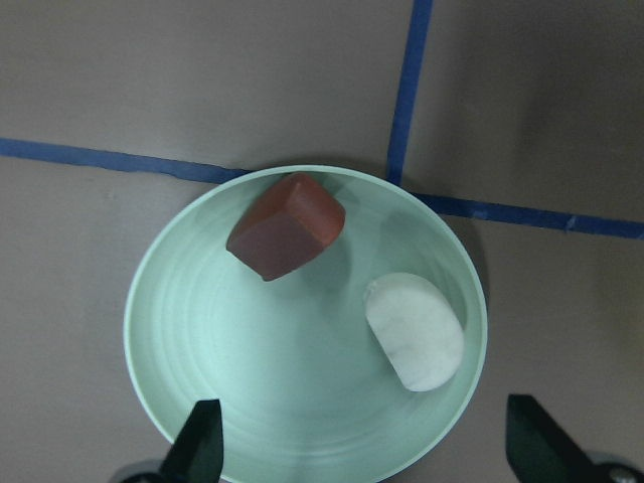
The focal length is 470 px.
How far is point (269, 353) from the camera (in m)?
0.28
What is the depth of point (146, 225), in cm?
26.6
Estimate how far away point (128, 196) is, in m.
0.26
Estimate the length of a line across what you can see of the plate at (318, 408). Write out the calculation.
Physical span ≈ 19.5 cm
Opposite edges: (125, 324), (486, 324)
Span in pixels = 486 - 125 = 361 px
